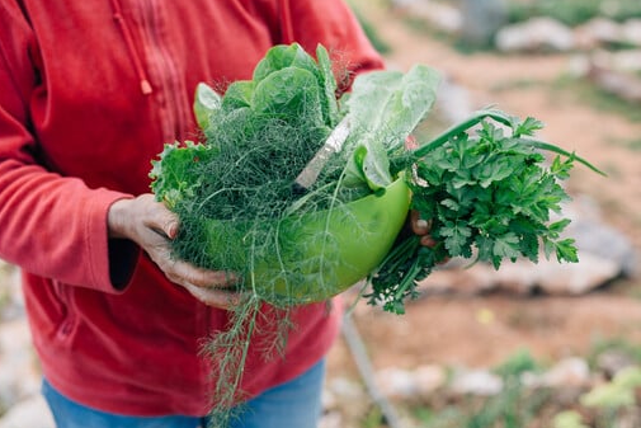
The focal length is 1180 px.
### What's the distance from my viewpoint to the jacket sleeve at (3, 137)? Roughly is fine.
Roughly 57 in from the viewpoint.

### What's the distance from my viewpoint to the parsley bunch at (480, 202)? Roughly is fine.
Roughly 52 in from the viewpoint.

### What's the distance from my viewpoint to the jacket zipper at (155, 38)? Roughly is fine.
Roughly 59 in from the viewpoint.

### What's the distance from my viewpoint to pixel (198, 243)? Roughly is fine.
Roughly 52 in from the viewpoint.

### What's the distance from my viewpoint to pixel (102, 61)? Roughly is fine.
Roughly 58 in from the viewpoint.

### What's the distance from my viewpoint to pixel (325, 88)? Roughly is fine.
Roughly 54 in from the viewpoint.

